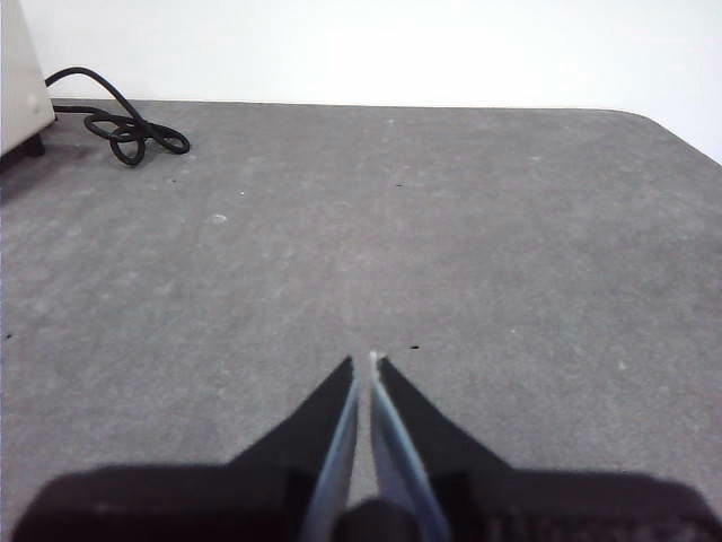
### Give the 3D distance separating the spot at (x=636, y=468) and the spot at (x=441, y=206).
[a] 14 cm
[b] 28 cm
b

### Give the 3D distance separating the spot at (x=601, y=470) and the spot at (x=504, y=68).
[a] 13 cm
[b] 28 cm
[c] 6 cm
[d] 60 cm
d

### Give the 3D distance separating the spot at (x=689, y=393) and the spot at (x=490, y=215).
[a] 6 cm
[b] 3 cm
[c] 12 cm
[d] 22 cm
d

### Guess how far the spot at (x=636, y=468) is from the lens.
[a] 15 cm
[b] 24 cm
b

